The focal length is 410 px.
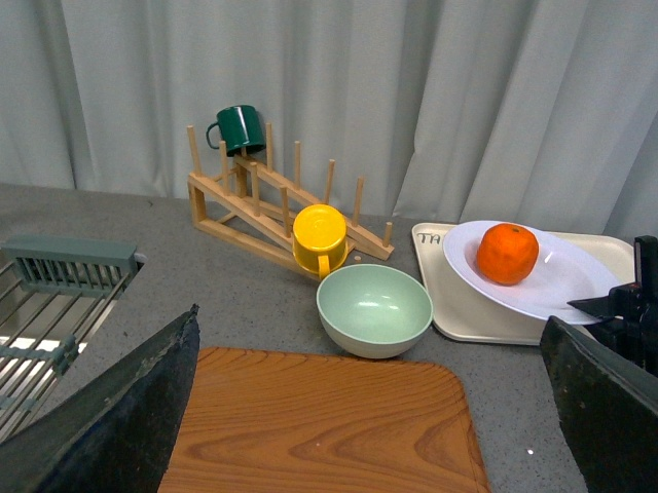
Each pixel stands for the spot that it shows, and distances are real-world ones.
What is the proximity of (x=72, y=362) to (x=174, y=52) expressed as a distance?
1.560 ft

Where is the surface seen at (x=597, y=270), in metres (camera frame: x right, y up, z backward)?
(0.383, -0.025, -0.579)

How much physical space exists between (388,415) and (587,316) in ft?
0.79

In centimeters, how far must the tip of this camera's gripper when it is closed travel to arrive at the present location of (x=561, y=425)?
4.8

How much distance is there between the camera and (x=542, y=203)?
2.419 feet

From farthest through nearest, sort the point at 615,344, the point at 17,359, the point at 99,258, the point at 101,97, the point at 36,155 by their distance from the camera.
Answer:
1. the point at 36,155
2. the point at 101,97
3. the point at 99,258
4. the point at 17,359
5. the point at 615,344

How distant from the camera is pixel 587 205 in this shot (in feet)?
2.39

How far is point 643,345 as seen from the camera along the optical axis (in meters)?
0.38

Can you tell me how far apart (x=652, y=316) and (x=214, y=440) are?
0.42 metres

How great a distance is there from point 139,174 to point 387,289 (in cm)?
52.1

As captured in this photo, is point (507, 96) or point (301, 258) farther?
point (507, 96)

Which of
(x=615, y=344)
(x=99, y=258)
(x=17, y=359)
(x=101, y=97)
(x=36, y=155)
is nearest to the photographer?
(x=615, y=344)

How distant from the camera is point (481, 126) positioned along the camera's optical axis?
0.69 metres

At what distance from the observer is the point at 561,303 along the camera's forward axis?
0.56m

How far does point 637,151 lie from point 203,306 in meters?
0.73

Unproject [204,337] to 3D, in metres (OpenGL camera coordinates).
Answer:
(-0.150, -0.101, -0.492)

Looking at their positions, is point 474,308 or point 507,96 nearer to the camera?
point 474,308

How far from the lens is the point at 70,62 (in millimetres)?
673

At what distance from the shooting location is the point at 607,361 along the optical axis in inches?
3.14

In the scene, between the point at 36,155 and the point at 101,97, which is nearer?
the point at 101,97

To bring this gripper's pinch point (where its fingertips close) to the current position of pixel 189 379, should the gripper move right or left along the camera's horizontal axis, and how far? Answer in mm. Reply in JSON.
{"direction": "left", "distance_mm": 42}

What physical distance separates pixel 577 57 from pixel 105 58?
0.72 meters

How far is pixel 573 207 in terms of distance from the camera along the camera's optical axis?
2.392 ft

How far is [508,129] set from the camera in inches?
25.67

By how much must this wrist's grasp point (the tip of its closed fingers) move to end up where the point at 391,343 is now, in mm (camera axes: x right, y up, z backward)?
(54, -76, -325)

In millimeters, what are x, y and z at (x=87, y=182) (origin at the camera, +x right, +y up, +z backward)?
(-468, 137, -791)

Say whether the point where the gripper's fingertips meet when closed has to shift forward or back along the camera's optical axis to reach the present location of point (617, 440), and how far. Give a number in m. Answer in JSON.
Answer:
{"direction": "back", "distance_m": 0.026}
